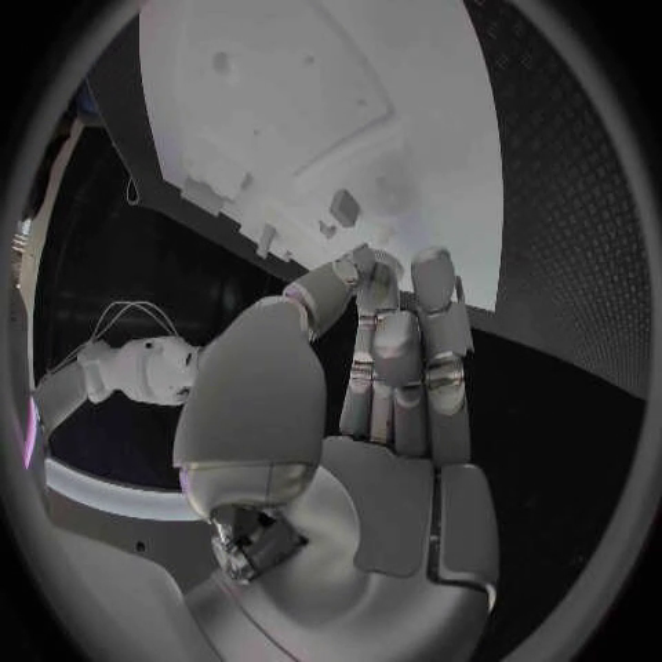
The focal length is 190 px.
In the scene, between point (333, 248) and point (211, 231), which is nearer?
point (333, 248)

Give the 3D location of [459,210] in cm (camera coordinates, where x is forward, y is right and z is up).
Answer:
(10.4, 9.1, 7.0)

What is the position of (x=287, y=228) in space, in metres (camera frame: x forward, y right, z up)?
(0.235, -0.063, 0.114)

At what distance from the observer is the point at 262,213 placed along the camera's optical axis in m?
0.230

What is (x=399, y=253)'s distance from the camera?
7.76 inches

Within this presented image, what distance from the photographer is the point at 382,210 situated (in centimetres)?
14.1

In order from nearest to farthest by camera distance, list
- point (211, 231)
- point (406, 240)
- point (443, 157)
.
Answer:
point (443, 157) → point (406, 240) → point (211, 231)

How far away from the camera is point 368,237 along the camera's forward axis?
7.78 inches

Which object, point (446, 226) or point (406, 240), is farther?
point (406, 240)

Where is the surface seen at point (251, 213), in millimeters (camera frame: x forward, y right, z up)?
(246, -124, 145)

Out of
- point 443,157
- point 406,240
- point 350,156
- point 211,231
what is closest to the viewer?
point 443,157

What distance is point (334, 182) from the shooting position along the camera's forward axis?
133 mm

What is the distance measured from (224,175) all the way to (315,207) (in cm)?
10.2

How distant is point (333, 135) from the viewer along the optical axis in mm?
90

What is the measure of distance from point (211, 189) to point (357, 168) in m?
0.198

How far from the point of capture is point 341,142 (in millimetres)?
98

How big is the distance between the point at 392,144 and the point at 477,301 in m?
0.192

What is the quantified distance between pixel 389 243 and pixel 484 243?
98mm

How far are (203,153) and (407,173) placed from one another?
194 mm

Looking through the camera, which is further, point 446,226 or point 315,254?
point 315,254

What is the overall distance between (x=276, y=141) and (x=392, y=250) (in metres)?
0.149

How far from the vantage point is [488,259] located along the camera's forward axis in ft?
0.412

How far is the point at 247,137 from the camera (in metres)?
0.107
